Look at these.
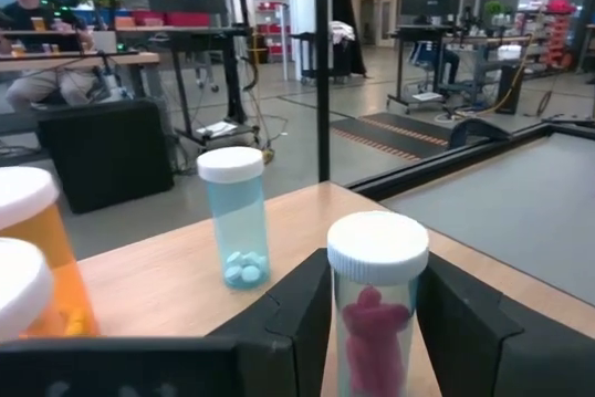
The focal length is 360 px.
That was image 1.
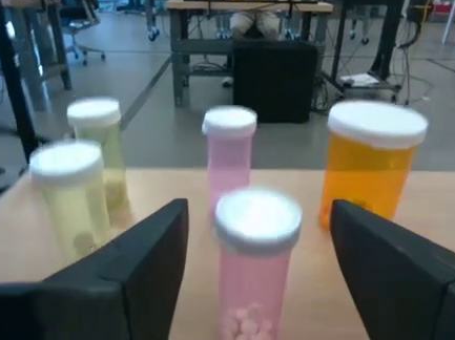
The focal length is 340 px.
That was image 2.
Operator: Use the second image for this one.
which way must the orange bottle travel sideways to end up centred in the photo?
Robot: Left
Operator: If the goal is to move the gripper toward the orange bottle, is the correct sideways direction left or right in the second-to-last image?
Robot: Left
